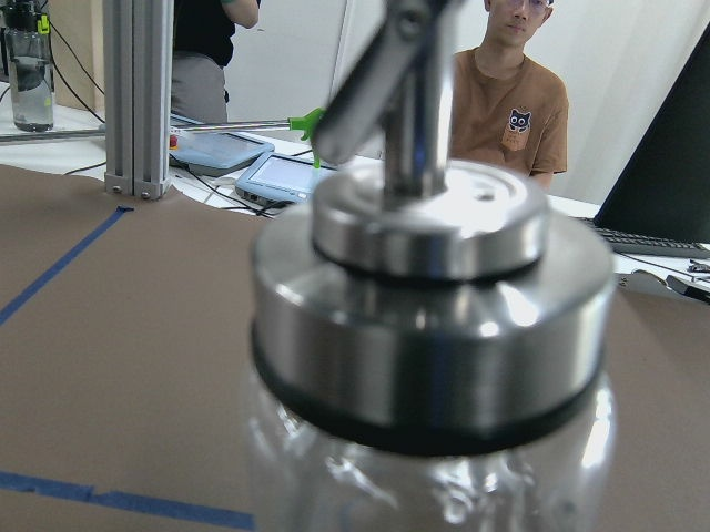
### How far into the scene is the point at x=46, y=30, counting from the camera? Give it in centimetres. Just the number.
94.9

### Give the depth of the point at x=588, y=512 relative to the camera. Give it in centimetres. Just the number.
34.0

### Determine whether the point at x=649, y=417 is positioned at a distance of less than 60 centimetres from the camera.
Yes

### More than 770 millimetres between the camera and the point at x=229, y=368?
No

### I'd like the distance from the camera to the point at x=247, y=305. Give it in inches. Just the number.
18.4

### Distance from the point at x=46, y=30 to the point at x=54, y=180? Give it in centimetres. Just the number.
52.8

